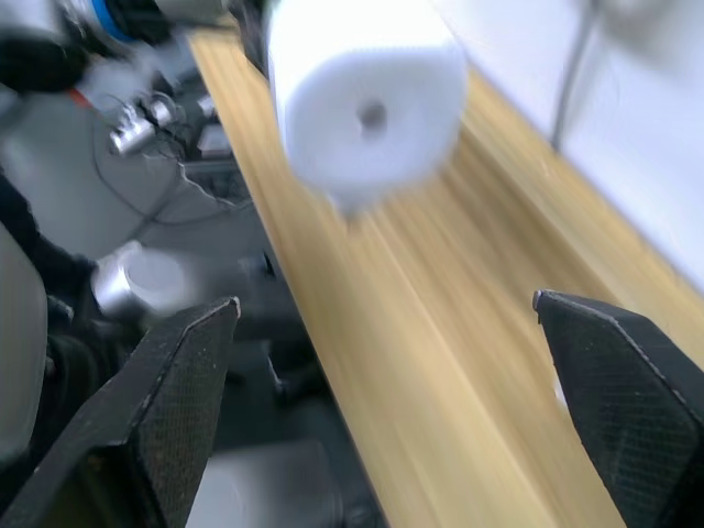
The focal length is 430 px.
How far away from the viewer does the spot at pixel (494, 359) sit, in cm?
32.7 centimetres
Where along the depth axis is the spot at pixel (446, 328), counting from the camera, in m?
0.346 metres
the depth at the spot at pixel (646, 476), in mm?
65 millimetres
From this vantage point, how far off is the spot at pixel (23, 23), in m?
0.278 metres
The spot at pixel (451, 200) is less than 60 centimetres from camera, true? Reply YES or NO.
YES
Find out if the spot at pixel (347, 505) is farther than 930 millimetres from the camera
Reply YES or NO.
NO
